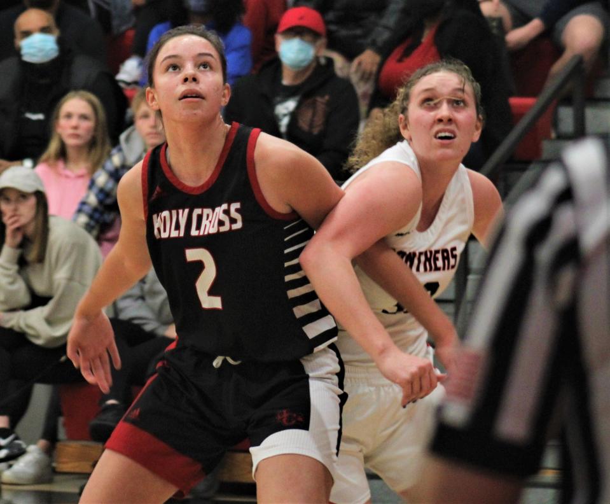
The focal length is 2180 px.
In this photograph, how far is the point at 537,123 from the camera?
10766 millimetres

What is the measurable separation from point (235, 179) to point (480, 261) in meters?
4.65

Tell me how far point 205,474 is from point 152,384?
0.30 meters

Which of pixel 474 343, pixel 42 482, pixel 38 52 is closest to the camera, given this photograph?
pixel 474 343

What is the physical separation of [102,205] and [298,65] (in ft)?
4.58

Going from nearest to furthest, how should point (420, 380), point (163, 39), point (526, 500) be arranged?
point (420, 380), point (163, 39), point (526, 500)

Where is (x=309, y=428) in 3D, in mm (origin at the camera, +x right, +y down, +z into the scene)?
(11, 451, 5570)

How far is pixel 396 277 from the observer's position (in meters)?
5.90

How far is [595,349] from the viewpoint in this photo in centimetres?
223

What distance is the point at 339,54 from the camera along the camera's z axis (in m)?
13.8

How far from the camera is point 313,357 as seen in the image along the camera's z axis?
586cm

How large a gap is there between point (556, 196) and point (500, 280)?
107 millimetres

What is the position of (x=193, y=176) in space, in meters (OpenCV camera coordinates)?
(-0.31, -0.21, 5.98)

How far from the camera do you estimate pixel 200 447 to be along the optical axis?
5.88m

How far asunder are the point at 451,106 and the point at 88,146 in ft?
20.7

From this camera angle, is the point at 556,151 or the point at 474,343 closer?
the point at 474,343

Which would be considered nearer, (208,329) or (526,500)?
(208,329)

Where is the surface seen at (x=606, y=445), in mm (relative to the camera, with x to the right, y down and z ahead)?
(328, 210, 2371)

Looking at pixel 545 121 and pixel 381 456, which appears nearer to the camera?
pixel 381 456

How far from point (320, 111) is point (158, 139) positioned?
0.92 meters

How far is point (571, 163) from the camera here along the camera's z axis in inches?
90.0

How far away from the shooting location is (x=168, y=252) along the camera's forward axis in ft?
19.6

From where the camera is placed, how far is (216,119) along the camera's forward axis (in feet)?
19.8
